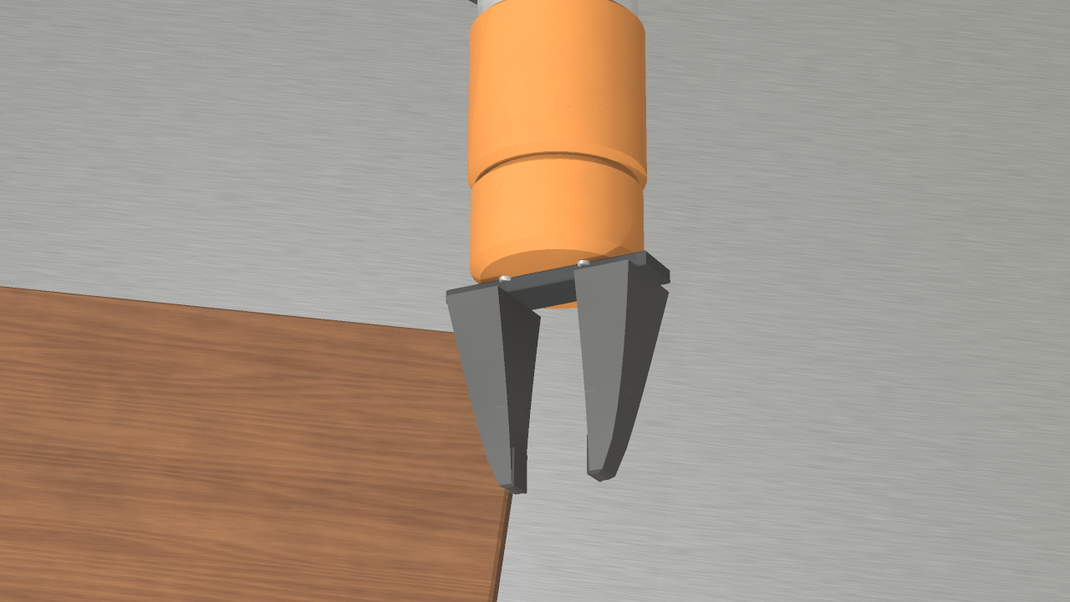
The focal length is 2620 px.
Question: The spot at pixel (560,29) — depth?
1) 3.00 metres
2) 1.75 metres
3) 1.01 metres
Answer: 3) 1.01 metres

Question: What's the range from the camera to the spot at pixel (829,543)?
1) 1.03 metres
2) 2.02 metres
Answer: 2) 2.02 metres

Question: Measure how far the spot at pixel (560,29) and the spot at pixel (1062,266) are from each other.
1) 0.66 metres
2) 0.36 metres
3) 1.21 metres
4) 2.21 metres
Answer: 3) 1.21 metres

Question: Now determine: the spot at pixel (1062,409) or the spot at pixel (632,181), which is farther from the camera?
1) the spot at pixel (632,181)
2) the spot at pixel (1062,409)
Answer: 2) the spot at pixel (1062,409)

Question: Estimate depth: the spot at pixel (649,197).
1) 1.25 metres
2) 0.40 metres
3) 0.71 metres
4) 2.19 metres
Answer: 4) 2.19 metres

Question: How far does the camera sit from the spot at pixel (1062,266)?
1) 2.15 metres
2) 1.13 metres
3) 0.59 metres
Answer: 1) 2.15 metres

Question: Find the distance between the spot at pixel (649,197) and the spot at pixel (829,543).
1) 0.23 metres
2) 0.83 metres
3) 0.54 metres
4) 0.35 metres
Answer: 4) 0.35 metres

